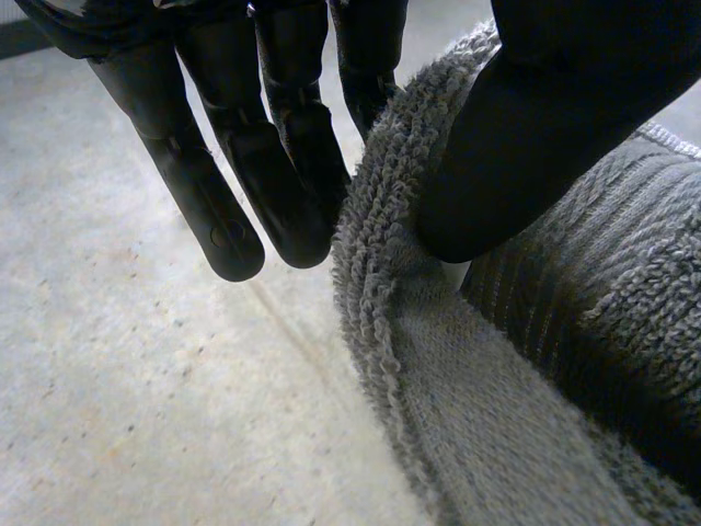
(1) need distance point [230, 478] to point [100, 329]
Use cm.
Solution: My estimate is 33.5 centimeters.
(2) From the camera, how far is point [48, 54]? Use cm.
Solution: Around 115.6 centimeters.
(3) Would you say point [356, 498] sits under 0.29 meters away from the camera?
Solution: no
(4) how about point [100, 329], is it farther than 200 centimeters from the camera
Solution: no
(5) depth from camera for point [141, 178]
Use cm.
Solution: 90.5 centimeters.
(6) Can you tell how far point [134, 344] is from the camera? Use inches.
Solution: Roughly 27.2 inches from the viewpoint.
